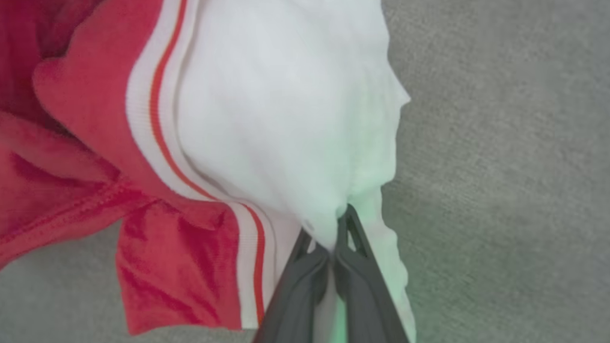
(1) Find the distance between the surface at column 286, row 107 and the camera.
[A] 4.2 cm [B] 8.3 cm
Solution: B
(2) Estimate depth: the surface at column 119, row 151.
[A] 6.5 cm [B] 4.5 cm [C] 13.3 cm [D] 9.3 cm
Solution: D
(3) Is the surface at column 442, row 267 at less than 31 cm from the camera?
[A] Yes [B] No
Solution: A
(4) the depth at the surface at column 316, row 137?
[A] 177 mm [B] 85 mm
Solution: B
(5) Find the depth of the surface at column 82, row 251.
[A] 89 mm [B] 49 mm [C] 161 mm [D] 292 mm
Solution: C
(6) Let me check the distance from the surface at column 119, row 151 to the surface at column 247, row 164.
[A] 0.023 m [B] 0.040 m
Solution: B
